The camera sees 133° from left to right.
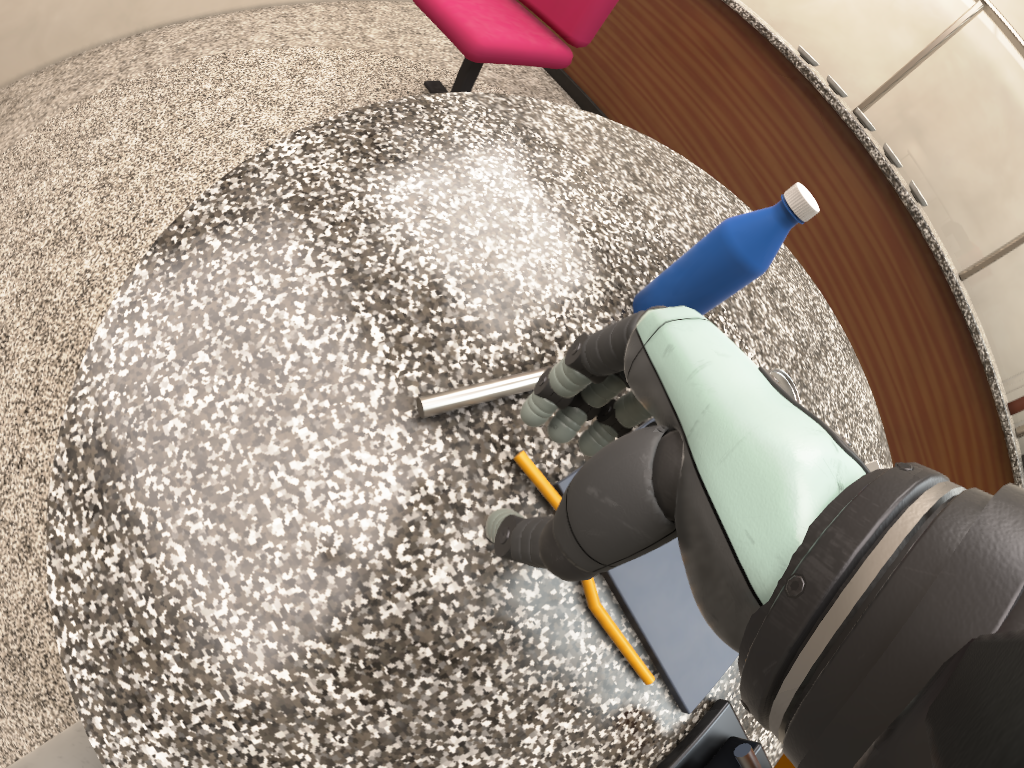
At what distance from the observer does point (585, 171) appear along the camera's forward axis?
0.523 meters

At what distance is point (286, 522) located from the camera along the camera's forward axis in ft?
0.846

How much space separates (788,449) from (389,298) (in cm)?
32.7

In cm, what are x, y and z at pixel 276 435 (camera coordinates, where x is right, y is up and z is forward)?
(-16.3, -3.6, 27.5)

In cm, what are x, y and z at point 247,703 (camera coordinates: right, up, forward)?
(-17.3, -20.9, 19.9)

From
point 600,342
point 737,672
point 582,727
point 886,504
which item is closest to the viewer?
point 886,504

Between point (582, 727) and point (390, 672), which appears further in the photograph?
point (582, 727)

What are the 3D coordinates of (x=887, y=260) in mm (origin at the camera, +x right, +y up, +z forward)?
(1401, 461, 1187)

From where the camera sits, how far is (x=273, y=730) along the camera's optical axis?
0.198 meters

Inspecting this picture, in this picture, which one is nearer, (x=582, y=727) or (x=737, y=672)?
(x=582, y=727)

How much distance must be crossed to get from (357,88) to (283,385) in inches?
68.87

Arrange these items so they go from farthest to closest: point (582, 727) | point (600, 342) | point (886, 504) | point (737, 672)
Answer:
point (737, 672) > point (582, 727) > point (600, 342) > point (886, 504)

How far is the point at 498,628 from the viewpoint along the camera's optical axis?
11.30 inches

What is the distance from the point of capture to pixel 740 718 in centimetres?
33.0

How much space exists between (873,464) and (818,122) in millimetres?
1609

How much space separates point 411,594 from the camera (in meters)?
0.274

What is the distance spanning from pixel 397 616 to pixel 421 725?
3.33 inches

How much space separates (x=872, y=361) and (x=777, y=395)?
1.896 metres

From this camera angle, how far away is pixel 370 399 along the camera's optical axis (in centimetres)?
31.3

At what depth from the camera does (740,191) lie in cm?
158.8

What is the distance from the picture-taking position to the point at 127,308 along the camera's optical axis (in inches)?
9.88

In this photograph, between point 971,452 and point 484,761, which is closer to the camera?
point 484,761

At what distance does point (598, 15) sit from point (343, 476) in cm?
153.4
